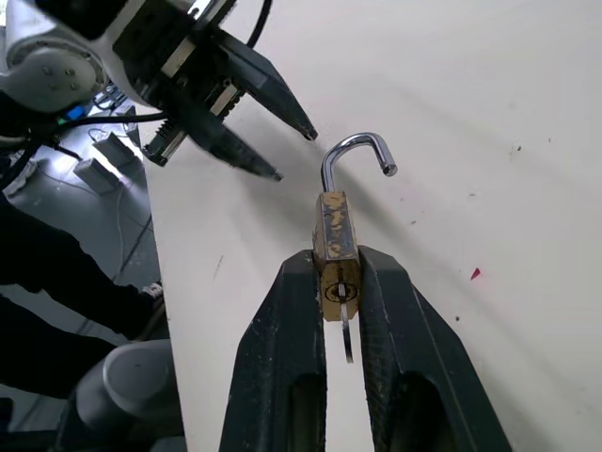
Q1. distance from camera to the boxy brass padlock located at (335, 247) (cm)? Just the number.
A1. 9.0

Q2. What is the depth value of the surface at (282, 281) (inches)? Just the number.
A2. 3.1

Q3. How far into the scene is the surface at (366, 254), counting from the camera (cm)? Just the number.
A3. 9.1

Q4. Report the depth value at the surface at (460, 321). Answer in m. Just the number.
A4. 0.164

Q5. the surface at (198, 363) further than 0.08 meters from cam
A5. Yes.

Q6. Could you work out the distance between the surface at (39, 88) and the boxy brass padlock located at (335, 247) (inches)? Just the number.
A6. 9.9

